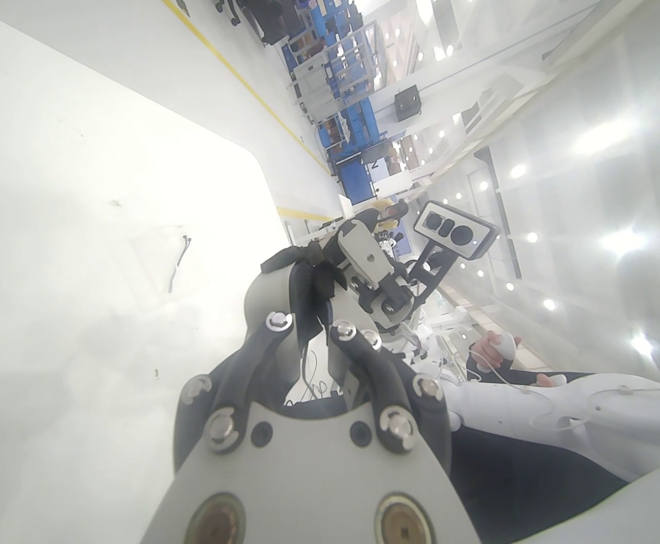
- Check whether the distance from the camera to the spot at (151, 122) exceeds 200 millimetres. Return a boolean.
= true
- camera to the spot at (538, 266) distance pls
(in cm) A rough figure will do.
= 447
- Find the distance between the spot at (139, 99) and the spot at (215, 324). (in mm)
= 379
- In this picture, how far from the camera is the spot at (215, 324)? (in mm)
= 368
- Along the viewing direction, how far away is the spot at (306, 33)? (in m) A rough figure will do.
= 4.21
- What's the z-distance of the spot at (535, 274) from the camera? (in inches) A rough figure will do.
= 180
